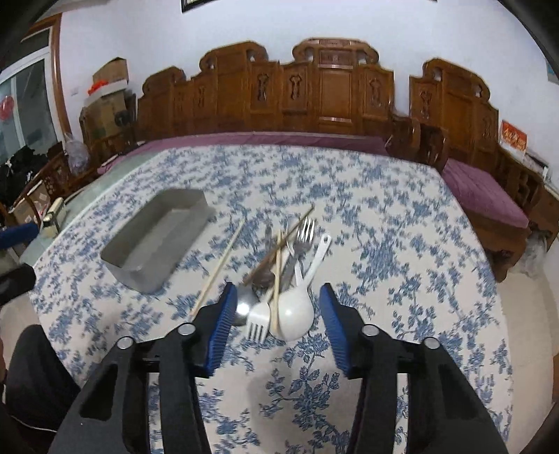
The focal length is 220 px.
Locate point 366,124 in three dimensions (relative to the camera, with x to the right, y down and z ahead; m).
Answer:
(0.519, -0.655, 1.065)

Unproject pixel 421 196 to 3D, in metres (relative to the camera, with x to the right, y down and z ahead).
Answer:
(0.341, -0.094, 0.426)

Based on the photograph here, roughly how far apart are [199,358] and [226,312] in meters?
0.034

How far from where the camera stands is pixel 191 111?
4.457 ft

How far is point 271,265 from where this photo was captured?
30.5cm

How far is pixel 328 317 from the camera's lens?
0.340 feet

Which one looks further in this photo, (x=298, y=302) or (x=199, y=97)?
(x=199, y=97)

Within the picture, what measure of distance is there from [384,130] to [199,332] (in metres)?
1.340

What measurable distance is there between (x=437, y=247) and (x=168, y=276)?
452 millimetres

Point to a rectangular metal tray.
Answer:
(157, 237)

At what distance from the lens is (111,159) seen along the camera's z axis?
1.273 m

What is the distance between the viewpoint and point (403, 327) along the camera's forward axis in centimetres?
21.4

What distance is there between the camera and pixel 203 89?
1.254m

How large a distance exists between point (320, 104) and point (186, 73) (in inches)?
44.05

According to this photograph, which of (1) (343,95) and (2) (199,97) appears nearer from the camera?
(1) (343,95)

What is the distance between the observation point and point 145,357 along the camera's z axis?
0.062 meters

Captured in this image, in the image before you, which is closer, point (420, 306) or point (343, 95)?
point (420, 306)

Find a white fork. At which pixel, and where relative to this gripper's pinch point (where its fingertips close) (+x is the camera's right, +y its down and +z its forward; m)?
(258, 321), offset (-0.023, 0.059, 0.096)

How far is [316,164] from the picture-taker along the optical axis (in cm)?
55.8

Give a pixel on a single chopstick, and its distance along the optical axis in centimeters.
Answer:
(219, 265), 30.8 centimeters

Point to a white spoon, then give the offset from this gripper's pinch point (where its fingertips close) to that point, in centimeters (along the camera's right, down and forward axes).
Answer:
(296, 310), offset (1.9, 4.6, 9.9)
